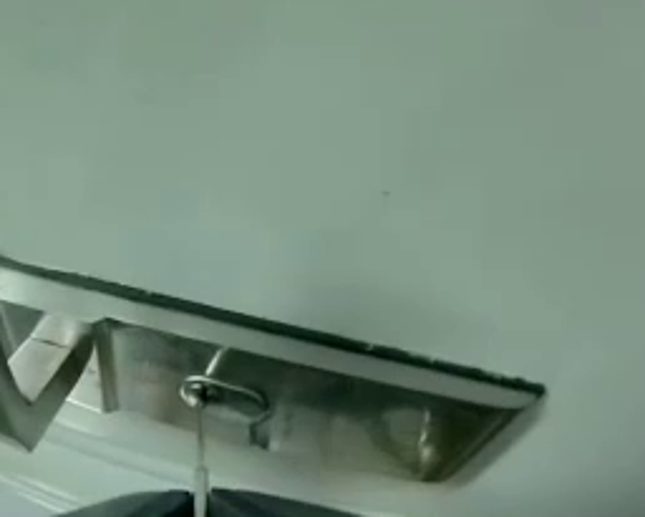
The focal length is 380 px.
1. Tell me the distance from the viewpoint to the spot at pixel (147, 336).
12.2cm.
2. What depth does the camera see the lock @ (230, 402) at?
13.9cm.
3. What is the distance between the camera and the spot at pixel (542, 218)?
11.1cm.
